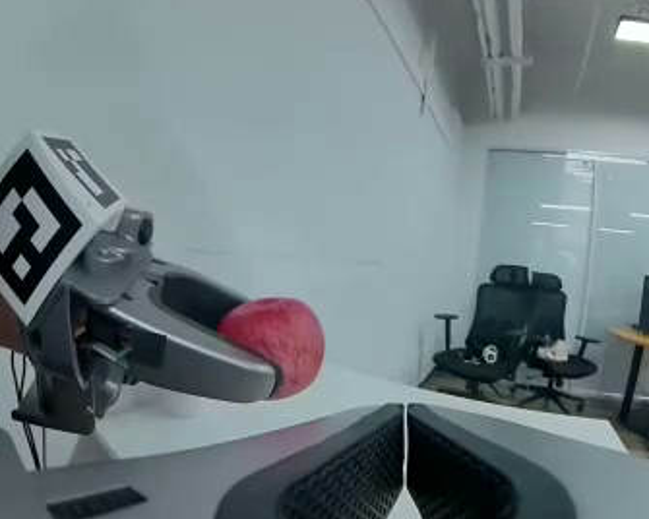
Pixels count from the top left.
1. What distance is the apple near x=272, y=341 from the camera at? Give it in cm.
17.7 centimeters
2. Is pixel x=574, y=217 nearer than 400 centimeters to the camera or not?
yes
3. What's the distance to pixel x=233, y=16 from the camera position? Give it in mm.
616 millimeters
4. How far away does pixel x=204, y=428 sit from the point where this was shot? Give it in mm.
506 millimeters
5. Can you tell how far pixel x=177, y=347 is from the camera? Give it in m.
0.136 meters
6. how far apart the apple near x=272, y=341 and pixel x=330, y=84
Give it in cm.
99.5 centimeters
